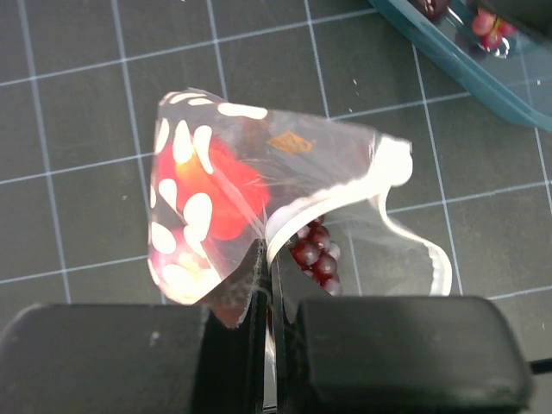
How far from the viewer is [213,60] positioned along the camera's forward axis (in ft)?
1.200

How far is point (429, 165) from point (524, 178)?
100mm

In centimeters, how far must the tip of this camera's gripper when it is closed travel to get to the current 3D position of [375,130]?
25.6

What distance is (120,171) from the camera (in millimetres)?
367

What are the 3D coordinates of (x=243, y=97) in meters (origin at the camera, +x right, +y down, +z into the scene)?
(-0.036, -0.119, 0.364)

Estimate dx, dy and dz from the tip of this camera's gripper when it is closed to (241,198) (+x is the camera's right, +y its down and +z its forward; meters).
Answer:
(-0.017, -0.024, 0.040)

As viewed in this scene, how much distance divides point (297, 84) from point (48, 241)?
0.321m

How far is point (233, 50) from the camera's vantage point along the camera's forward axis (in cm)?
36.5

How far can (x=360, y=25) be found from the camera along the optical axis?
0.361m

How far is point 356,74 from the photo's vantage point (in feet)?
1.182

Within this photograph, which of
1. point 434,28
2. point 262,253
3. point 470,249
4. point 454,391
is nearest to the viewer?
point 454,391

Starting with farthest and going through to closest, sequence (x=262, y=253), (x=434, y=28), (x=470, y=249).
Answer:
(x=470, y=249) > (x=434, y=28) > (x=262, y=253)

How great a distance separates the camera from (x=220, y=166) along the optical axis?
20.3cm

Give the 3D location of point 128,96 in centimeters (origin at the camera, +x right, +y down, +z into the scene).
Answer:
(-16.3, -12.3, 36.8)

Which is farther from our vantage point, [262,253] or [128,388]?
[262,253]

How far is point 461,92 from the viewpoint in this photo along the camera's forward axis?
355mm

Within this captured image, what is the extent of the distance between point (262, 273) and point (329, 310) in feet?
0.251

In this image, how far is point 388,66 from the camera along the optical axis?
1.179ft

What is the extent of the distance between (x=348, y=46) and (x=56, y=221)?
37.0 cm

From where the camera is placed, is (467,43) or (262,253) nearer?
(262,253)

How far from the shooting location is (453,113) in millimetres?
356

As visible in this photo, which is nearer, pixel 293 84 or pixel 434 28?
pixel 434 28

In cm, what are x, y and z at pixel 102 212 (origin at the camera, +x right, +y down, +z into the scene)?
(-19.0, 0.4, 36.6)

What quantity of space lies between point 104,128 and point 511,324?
0.481m

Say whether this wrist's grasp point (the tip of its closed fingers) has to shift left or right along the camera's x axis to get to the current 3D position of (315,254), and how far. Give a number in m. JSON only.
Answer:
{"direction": "right", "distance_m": 0.036}

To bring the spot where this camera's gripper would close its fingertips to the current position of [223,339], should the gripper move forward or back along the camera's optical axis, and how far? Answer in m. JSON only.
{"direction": "back", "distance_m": 0.105}

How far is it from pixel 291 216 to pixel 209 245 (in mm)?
90
